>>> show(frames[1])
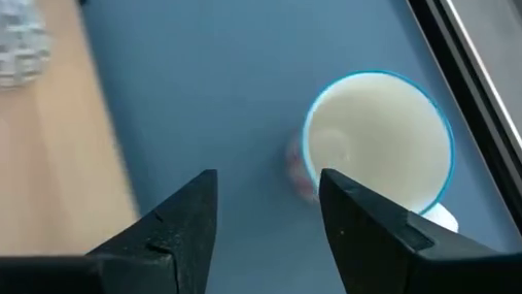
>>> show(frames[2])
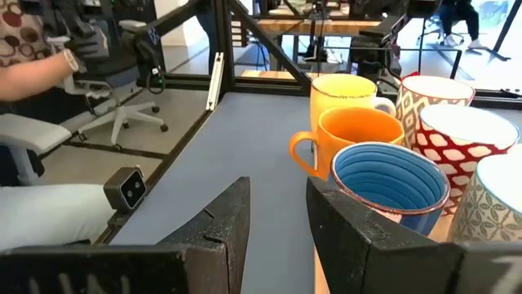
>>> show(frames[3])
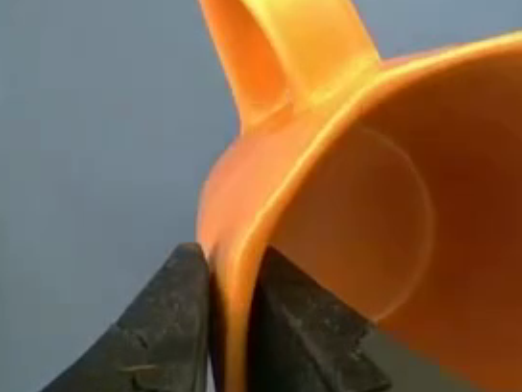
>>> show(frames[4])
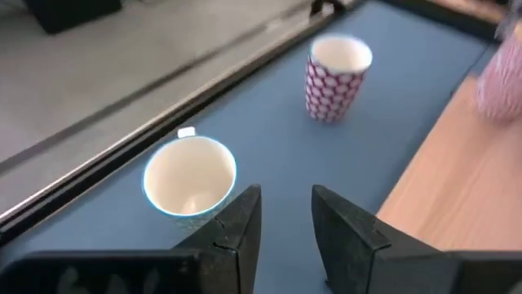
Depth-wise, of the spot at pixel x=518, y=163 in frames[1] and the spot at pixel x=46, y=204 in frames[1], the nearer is the spot at pixel x=46, y=204 in frames[1].
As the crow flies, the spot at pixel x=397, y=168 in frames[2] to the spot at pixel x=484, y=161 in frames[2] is 63 millimetres.
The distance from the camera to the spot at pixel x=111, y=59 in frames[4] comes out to 1731 millimetres.
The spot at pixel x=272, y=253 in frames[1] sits 272 millimetres from the camera.
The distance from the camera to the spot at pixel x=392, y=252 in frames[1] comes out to 68 millimetres.
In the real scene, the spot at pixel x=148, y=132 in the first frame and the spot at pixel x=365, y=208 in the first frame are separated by 235 millimetres, point to point.
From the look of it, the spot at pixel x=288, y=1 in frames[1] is 315 millimetres from the camera.
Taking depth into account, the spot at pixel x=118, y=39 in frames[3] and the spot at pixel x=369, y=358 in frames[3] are 170 millimetres apart.
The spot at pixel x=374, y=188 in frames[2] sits 245 millimetres from the camera.
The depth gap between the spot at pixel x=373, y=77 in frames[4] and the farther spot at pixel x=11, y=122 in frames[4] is 954 millimetres.
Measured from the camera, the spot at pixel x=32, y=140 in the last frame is 1354 millimetres away.
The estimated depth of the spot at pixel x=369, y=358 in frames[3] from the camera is 69 millimetres.
